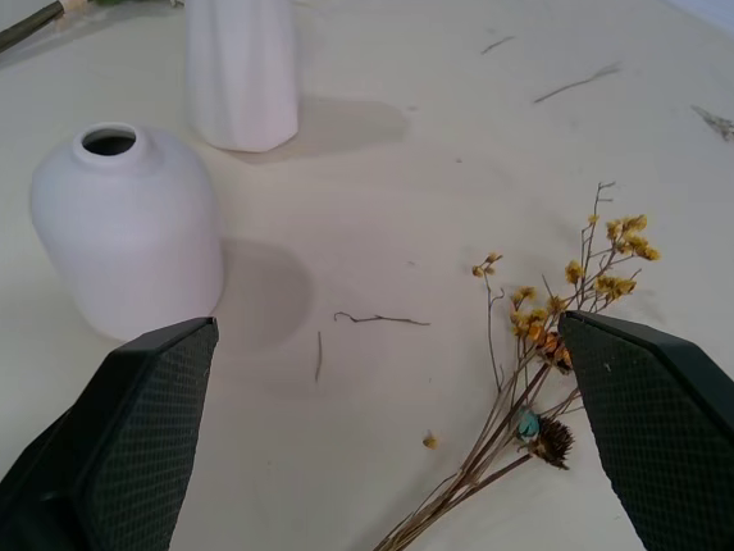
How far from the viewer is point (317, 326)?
26.6cm

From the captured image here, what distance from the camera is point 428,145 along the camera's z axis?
1.206 ft

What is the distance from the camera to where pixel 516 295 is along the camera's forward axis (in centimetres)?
29.7

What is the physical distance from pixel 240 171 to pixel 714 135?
401 millimetres

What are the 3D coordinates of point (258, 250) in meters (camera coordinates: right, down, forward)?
(-0.062, -0.014, 0.287)

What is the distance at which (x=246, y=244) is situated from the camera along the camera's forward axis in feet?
0.946

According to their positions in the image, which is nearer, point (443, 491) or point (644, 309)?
point (443, 491)

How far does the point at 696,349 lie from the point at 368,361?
19.1cm

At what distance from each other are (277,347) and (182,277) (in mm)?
64

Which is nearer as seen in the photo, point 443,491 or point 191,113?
point 443,491

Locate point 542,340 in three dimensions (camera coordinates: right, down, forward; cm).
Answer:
(9.4, 3.5, 27.3)

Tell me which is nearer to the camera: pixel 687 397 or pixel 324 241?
pixel 687 397

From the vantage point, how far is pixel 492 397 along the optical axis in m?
0.258

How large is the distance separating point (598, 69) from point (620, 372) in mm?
474

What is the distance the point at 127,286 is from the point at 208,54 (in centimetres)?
14.5

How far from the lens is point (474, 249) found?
31.5 cm

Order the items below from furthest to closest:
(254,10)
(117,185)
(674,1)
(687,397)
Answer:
(674,1)
(254,10)
(117,185)
(687,397)

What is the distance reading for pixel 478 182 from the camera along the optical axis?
35.3 cm

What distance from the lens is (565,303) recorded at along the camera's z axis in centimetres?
29.8

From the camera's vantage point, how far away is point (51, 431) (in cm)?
6.2

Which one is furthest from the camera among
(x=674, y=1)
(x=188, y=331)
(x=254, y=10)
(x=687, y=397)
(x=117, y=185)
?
(x=674, y=1)

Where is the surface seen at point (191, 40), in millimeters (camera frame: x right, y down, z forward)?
(-96, -129, 276)
